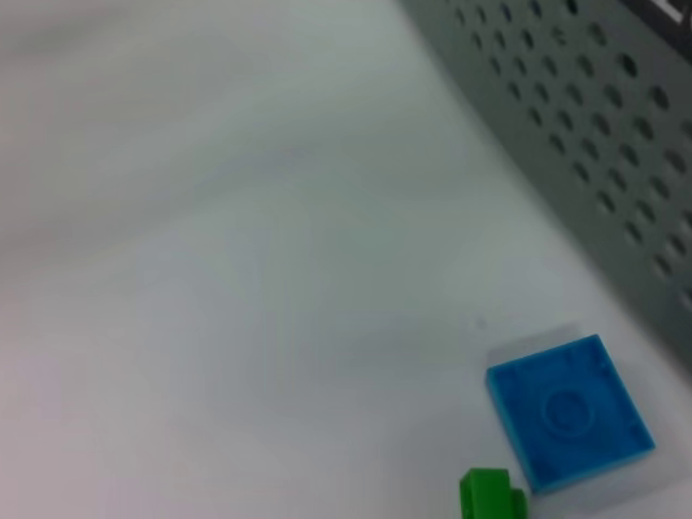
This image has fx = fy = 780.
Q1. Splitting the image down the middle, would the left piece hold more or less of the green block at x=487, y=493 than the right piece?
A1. less

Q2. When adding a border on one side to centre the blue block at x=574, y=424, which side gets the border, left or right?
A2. right

